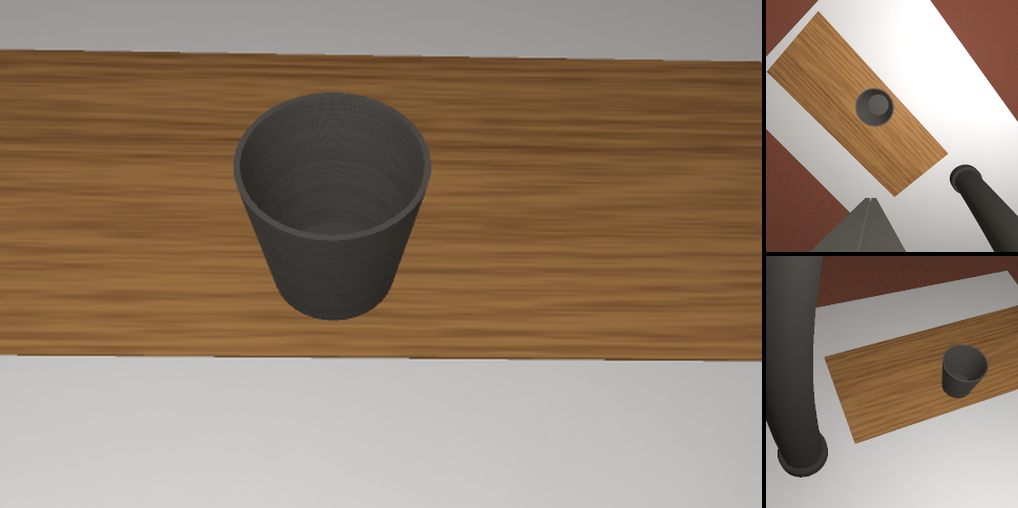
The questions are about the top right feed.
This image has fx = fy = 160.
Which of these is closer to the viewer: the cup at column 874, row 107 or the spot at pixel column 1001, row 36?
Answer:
The cup at column 874, row 107, it seems.
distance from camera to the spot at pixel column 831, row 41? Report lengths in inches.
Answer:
Roughly 17.3 inches from the viewpoint.
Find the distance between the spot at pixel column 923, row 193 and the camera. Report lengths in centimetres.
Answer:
Maybe 52.8 centimetres.
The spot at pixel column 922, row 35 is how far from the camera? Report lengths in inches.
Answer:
Looks like 17.0 inches.
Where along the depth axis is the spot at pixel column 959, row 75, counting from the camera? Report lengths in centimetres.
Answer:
Looks like 45.1 centimetres.
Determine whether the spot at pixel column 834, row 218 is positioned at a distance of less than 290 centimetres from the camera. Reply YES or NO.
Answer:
YES.
